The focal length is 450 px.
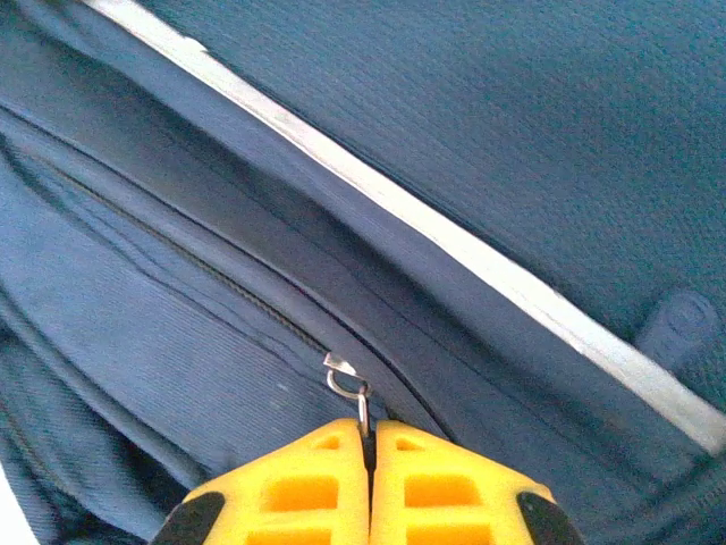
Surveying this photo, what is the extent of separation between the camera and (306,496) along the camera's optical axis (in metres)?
0.072

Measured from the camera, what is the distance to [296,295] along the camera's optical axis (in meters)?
0.115

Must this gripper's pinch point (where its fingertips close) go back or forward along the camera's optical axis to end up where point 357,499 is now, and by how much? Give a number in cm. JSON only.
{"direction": "back", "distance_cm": 3.0}

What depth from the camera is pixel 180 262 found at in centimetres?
12.4

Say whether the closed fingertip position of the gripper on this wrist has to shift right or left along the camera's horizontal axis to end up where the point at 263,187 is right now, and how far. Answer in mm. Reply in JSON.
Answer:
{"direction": "left", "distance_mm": 28}

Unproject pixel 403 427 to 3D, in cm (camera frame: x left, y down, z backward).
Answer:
(-0.8, 2.9, -8.7)

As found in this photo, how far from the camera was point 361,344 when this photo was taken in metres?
0.112

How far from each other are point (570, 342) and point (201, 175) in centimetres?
10.6

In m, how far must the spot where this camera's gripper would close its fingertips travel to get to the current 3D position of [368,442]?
0.013

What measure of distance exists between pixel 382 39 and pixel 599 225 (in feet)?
0.244

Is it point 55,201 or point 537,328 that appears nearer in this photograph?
point 537,328

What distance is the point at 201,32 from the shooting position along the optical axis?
4.91 inches

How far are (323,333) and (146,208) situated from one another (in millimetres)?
59

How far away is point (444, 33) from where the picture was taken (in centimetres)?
11.6

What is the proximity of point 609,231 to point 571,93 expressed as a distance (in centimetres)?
3.7

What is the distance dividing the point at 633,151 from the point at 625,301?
0.038 meters

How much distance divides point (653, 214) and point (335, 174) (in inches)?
3.23

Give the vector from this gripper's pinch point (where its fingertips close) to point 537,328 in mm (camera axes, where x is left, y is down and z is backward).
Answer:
(-42, -23, -16)

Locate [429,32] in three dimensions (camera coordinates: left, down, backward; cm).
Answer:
(-1.7, -6.5, -11.7)

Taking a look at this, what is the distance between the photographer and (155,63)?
12.5 centimetres

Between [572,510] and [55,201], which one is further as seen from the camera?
[55,201]

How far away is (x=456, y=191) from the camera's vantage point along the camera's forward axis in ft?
0.377

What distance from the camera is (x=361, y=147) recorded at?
118 millimetres

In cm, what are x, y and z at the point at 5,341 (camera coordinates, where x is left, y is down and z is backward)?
(10.6, 1.9, -13.1)
